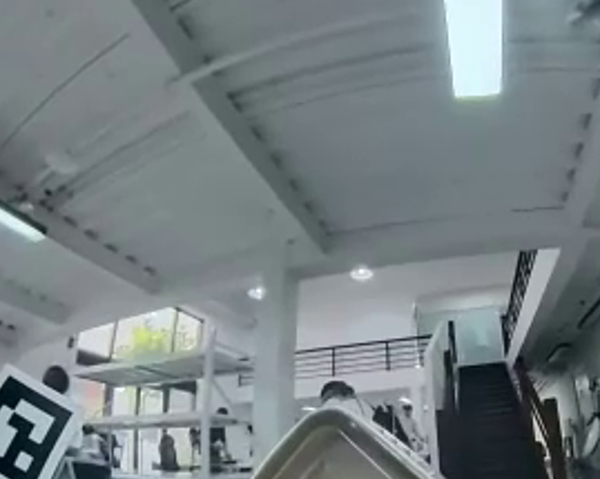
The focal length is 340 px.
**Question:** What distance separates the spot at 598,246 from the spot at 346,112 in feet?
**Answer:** about 8.8 feet

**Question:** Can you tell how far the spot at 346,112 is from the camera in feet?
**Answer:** about 6.8 feet

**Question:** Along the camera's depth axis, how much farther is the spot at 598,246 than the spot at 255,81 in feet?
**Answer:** about 1.6 feet

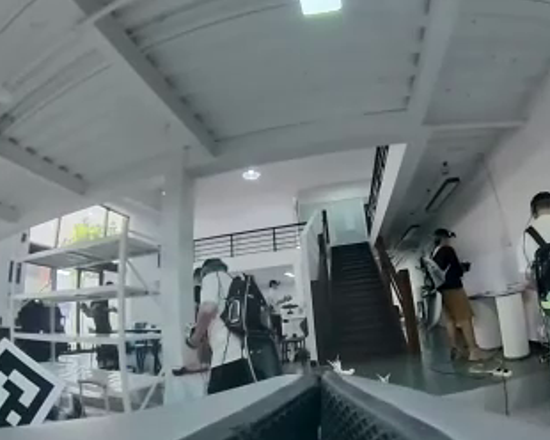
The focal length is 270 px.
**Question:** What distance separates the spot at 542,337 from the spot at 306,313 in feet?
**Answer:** about 10.5 feet

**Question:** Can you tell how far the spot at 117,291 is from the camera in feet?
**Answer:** about 7.1 feet

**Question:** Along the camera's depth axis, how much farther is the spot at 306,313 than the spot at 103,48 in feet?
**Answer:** about 8.2 feet

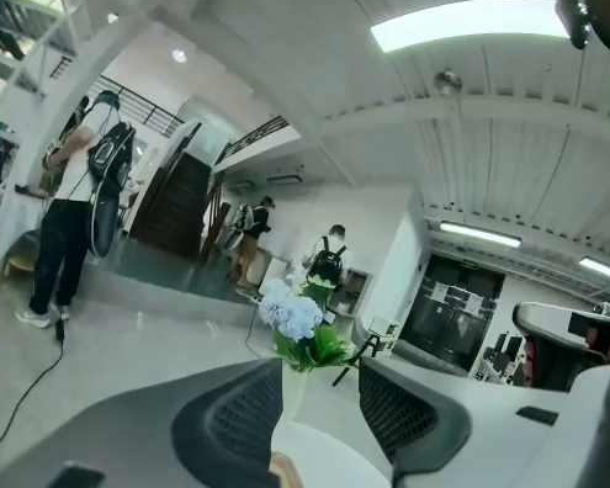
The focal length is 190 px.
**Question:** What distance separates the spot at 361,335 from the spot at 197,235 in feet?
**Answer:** about 13.9 feet

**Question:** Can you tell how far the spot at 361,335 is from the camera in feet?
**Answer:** about 5.8 feet

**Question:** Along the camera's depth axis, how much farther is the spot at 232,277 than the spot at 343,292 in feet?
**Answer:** about 2.6 feet

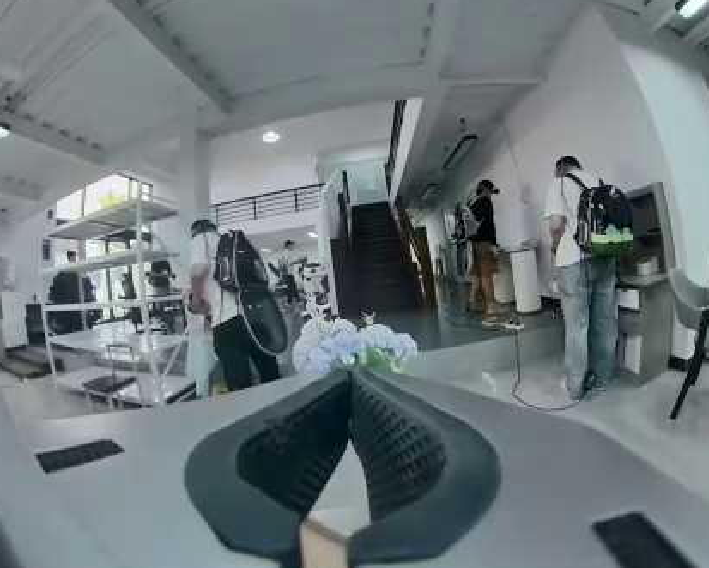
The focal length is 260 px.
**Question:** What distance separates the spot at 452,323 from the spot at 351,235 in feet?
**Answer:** about 13.3 feet

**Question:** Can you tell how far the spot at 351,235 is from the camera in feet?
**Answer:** about 21.1 feet

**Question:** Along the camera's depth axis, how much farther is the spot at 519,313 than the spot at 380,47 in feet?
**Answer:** about 3.4 feet

